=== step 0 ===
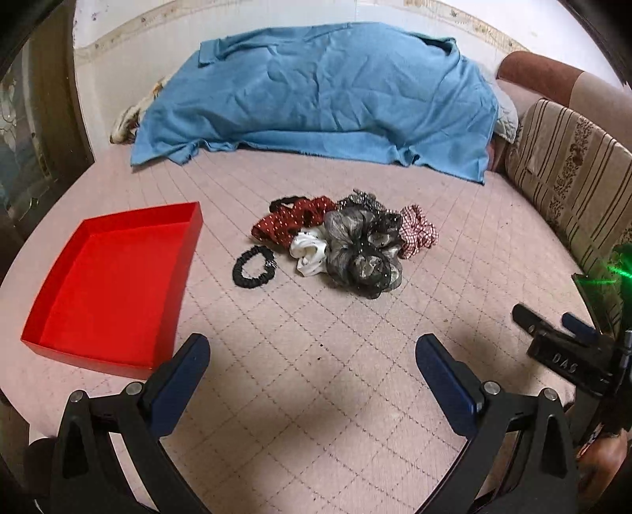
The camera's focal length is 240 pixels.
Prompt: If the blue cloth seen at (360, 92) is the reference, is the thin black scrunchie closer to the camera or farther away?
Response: closer

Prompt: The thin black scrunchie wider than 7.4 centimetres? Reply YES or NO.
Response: NO

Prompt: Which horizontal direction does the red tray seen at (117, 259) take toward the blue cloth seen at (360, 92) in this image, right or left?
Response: right

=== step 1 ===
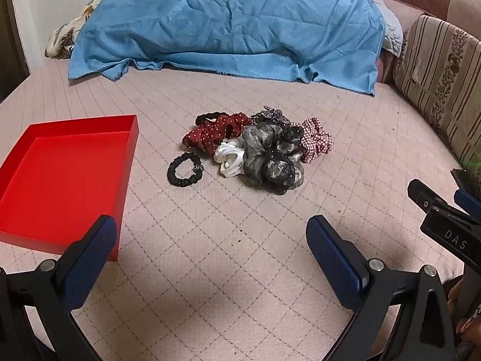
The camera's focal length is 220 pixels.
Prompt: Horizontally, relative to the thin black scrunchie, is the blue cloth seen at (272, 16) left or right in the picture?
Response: right

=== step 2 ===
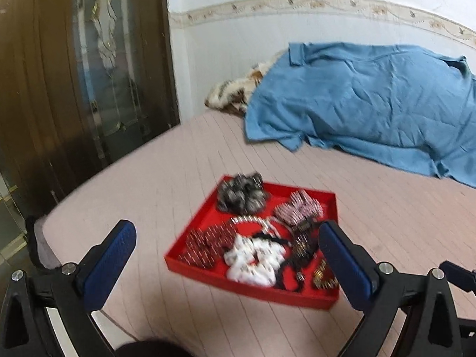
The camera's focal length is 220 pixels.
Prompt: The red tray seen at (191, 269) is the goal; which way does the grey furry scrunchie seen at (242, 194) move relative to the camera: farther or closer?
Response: closer

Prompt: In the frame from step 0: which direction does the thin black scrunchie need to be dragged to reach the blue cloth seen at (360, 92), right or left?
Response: right

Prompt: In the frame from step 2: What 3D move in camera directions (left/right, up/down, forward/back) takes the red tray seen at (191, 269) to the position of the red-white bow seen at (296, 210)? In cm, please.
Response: 16.3 centimetres right / 5.5 centimetres up / 9.8 centimetres forward

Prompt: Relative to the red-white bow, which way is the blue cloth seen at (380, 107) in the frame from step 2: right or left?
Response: right

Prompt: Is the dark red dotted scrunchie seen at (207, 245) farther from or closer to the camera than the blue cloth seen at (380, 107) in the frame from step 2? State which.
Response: closer

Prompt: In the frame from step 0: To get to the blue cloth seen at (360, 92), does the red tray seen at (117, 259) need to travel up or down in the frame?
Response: up

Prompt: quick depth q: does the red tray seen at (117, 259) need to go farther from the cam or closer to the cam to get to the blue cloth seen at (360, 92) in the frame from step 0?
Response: farther

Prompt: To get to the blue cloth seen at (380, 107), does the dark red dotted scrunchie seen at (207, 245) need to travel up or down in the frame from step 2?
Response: up

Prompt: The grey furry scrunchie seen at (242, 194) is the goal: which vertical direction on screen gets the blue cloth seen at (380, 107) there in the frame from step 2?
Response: down

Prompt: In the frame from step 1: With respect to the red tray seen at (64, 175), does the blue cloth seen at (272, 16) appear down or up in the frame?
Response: up

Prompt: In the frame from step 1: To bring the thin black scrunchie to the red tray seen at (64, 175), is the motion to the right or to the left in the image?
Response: left

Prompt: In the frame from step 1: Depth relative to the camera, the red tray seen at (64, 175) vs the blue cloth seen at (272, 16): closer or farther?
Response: closer

